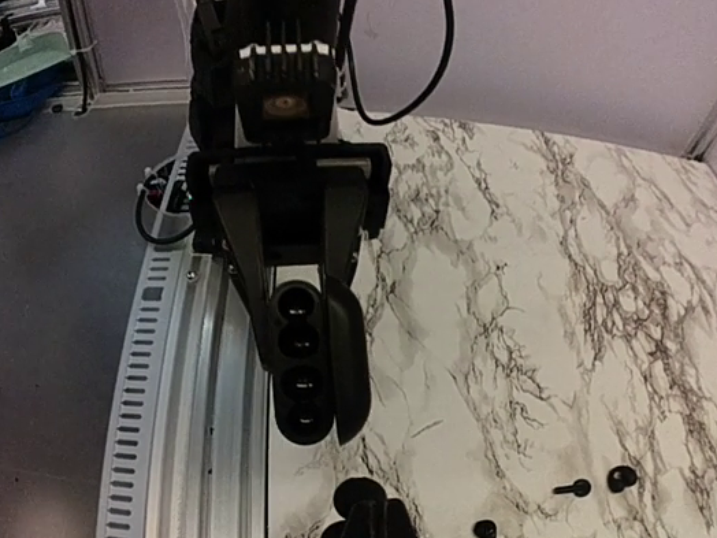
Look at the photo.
how much farther is the spot at pixel <646, 299> compared to the spot at pixel <539, 479>
Give it in millimetres. Tell me briefly.
The gap is 126 millimeters.
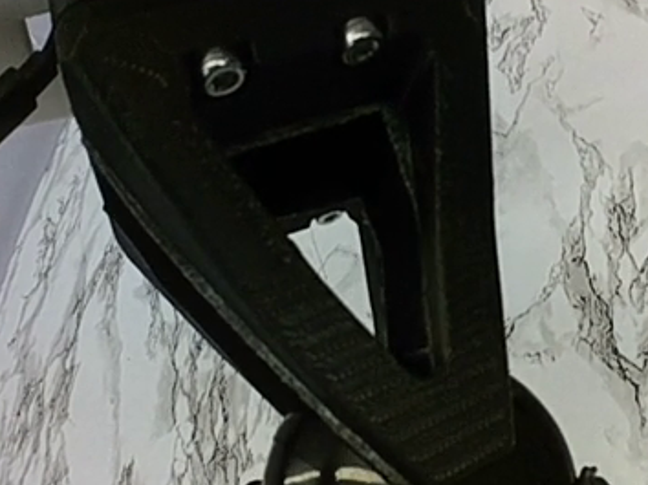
how much farther is the spot at pixel <48, 237> compared to the spot at pixel <583, 53>
Give it in millimetres. Tell me briefly.
The gap is 295 millimeters.
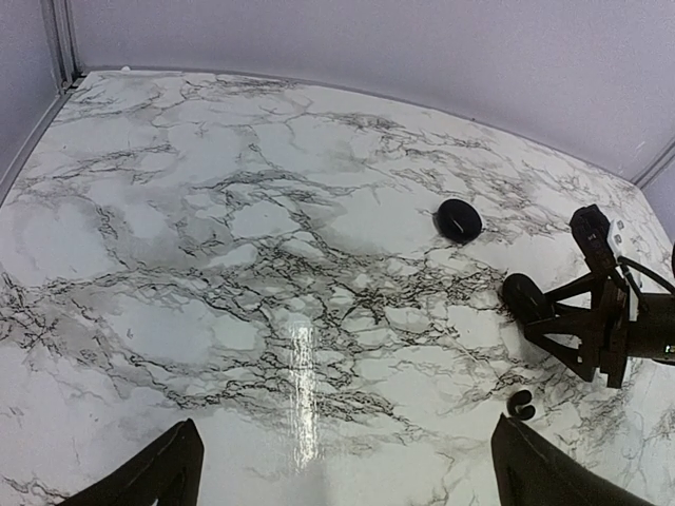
how much farther is the spot at pixel <382, 36> compared to the spot at pixel <60, 213>
Give it in millimetres. Tell me briefly.
The gap is 174 millimeters.
